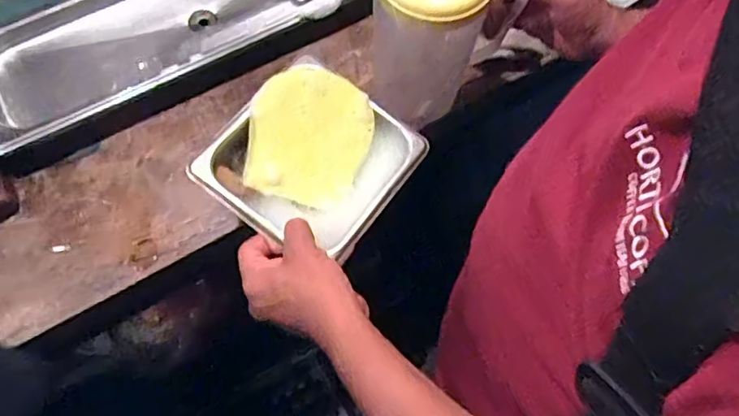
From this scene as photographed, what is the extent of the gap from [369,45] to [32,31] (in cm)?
38.5

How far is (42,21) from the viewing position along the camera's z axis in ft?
2.15

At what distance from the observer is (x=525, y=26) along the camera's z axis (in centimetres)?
58.5

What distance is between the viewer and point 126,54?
2.241ft

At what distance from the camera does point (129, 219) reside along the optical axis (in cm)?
61.8

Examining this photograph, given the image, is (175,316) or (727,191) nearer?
(727,191)

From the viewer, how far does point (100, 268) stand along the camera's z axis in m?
0.60

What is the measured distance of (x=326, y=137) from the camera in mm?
541

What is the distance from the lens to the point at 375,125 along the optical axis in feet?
1.81

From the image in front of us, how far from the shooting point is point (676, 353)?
215mm

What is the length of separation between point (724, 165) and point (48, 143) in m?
0.62

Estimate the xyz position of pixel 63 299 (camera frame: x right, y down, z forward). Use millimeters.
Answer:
(-310, 93, 588)

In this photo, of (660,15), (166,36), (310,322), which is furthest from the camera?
(166,36)

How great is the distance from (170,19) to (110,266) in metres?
0.31

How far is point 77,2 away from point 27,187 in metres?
0.22

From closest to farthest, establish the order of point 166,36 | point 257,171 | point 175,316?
point 257,171 → point 166,36 → point 175,316

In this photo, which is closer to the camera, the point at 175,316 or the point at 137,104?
the point at 137,104

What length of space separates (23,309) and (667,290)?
23.41 inches

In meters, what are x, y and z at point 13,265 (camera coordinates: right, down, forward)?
(-0.370, 0.059, 0.601)

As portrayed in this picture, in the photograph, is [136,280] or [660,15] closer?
[660,15]

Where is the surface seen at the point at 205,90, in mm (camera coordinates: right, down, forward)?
(-188, -135, 666)

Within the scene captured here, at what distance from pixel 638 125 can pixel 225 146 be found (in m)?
0.39

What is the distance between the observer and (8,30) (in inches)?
25.41
